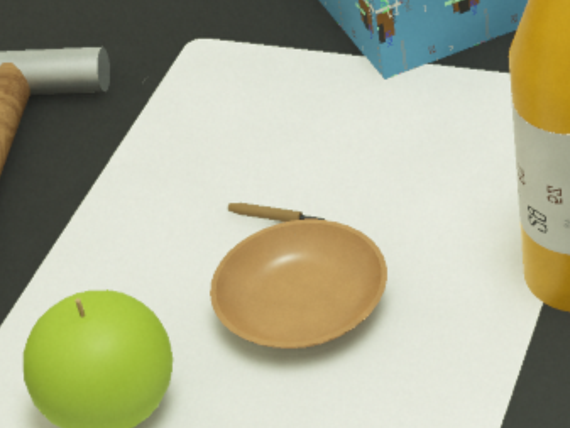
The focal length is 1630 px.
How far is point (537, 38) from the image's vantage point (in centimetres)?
70.5

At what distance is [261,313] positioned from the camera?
0.825m

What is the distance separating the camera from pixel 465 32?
3.147 feet

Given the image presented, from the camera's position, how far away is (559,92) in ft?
2.322

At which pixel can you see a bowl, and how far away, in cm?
(298, 283), 83.7 cm

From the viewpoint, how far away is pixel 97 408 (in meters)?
0.749

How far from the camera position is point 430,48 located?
95.6 cm

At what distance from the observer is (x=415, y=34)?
0.945 metres

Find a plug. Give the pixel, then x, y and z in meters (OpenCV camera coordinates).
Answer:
[268,212], at (-0.009, -0.001, 0.877)

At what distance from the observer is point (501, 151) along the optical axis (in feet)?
2.938
